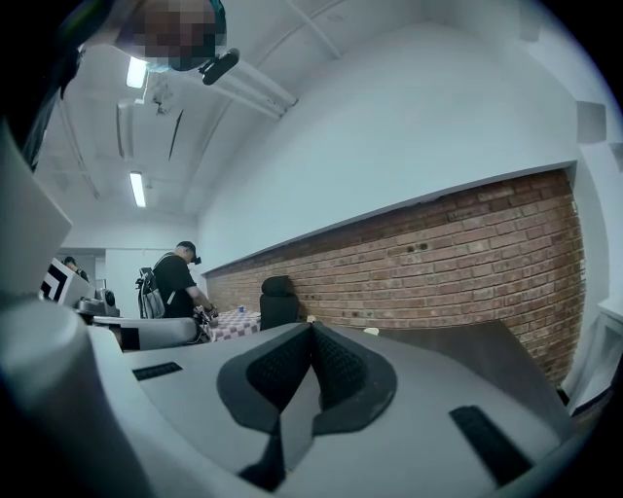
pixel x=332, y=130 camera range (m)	0.8
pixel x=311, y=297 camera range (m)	1.1
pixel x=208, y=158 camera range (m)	1.8
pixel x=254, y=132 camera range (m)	1.5
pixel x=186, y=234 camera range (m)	3.0
